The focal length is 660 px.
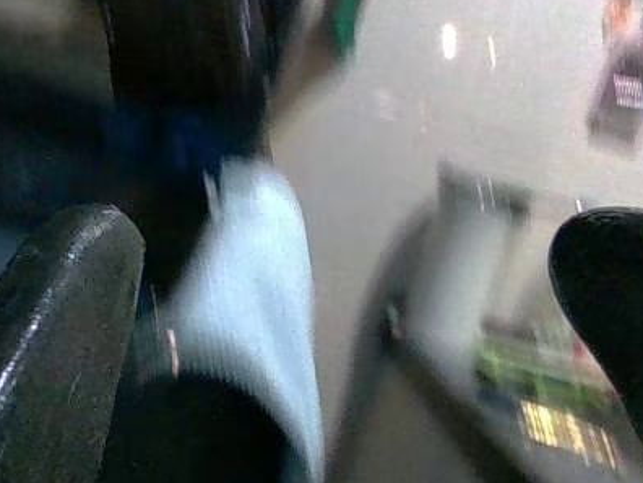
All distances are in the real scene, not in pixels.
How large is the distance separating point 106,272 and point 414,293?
0.840 m

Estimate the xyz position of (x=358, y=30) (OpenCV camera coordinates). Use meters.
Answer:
(0.052, -0.319, 0.968)

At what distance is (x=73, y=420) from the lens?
77mm

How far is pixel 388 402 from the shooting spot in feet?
2.832

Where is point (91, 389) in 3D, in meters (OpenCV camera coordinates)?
(-0.029, 0.019, 0.083)

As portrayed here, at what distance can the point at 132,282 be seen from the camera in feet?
0.331

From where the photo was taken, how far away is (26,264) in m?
0.076

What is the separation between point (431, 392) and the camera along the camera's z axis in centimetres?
79.7

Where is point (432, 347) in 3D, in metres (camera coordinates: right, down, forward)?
(0.133, 0.127, 0.815)

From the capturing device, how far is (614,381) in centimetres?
9.5

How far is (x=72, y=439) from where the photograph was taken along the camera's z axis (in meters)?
0.077

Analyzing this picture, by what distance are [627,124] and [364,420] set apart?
61.8 centimetres

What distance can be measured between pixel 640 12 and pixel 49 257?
1.140 m

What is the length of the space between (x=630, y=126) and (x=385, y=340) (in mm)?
531

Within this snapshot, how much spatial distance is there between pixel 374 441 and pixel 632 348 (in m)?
0.827

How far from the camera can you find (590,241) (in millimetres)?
95

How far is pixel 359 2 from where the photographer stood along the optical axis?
3.158 feet
